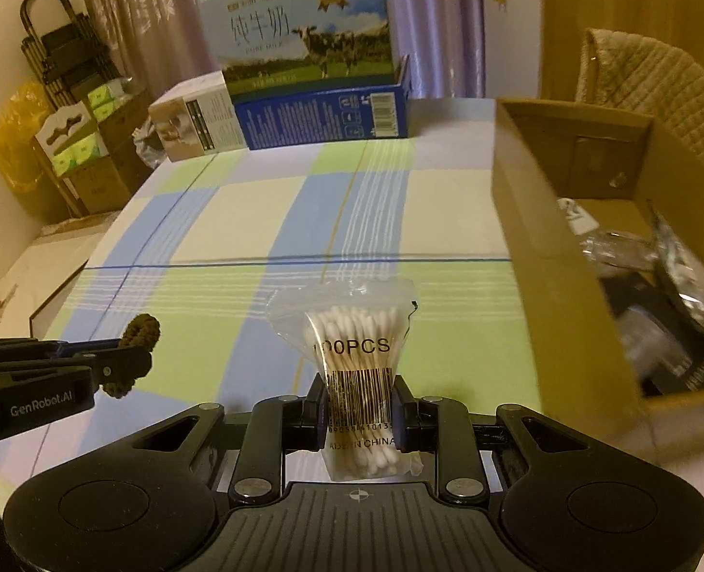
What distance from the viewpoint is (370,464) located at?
121 millimetres

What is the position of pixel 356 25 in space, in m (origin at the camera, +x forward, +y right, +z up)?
(0.410, 0.004, 0.364)

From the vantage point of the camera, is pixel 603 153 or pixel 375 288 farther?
pixel 603 153

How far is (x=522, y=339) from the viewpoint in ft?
0.917

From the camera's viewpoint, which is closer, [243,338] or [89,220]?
[243,338]

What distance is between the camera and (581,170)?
353 mm

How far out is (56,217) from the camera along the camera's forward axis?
1.234 m

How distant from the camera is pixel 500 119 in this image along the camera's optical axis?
0.308m

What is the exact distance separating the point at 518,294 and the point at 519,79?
71.8 cm

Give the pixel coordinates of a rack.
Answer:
(64,60)

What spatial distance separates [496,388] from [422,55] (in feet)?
4.681

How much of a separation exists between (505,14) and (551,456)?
3.619 ft

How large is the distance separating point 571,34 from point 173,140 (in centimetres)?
79.4

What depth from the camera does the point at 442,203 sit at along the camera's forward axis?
1.357 feet

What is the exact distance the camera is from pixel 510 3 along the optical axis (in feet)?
2.129

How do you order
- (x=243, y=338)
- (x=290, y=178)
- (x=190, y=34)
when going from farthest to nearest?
1. (x=190, y=34)
2. (x=290, y=178)
3. (x=243, y=338)

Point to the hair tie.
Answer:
[139,332]

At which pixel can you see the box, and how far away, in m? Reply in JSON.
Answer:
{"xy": [552, 262], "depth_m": 0.209}

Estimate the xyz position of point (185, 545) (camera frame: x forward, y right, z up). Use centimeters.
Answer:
(3.9, -2.5, -3.8)

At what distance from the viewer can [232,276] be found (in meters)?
0.389
